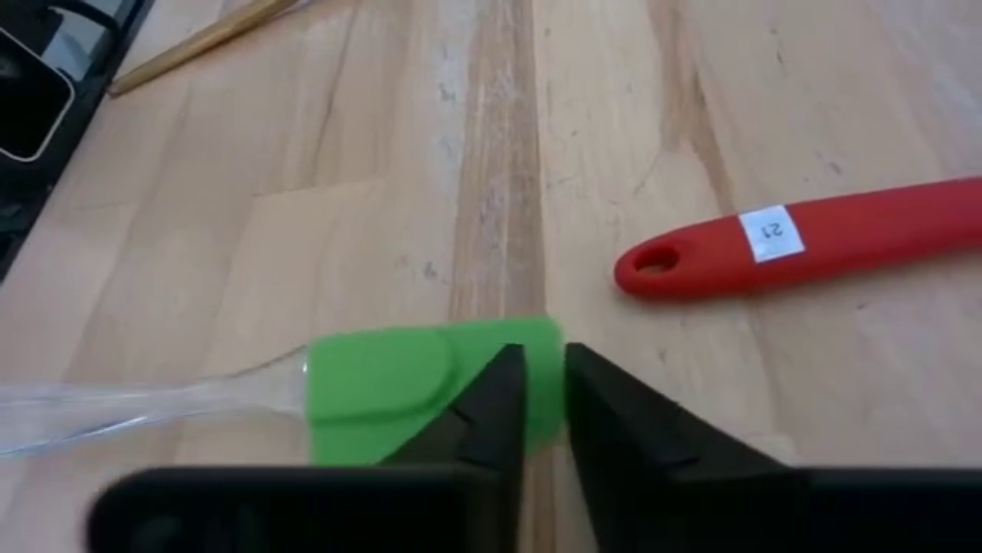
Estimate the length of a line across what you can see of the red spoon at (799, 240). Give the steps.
Actual size ≈ 1.7 cm
Endpoints: (793, 204), (808, 282)
Apparent size = √((808 - 793)² + (282 - 204)²) = 79 px
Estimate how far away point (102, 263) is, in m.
0.15
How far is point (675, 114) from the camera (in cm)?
12.8
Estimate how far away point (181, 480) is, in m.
0.04
